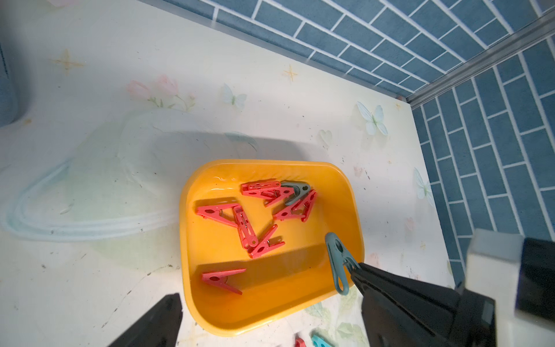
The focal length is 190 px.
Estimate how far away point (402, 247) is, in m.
0.443
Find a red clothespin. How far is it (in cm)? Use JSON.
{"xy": [216, 278], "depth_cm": 24.1}
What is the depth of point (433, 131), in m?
0.608
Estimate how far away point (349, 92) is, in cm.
46.7
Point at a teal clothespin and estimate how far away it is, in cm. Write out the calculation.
Pixel: (342, 258)
Edge pixels: (330, 265), (355, 260)
Size in the image = √((355 - 330)² + (265 - 260)²) = 25 px
Actual size ≈ 3.0 cm
Distance = focal length × actual size / size in the image = 190 × 3.0 / 25 = 22.8 cm
